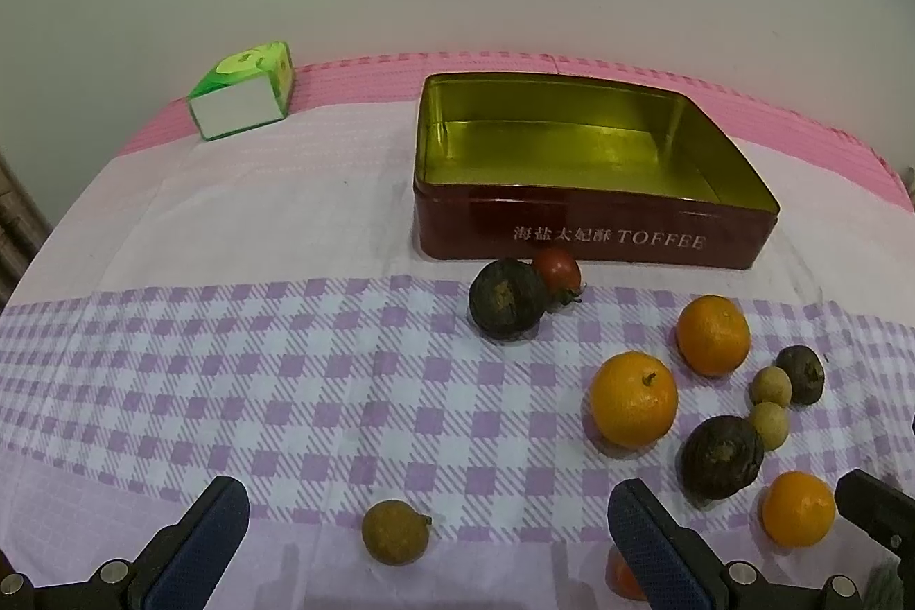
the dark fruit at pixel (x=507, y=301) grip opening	38 millimeters
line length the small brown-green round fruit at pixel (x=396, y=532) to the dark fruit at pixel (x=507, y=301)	115 millimeters
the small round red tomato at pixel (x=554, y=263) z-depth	207 millimeters
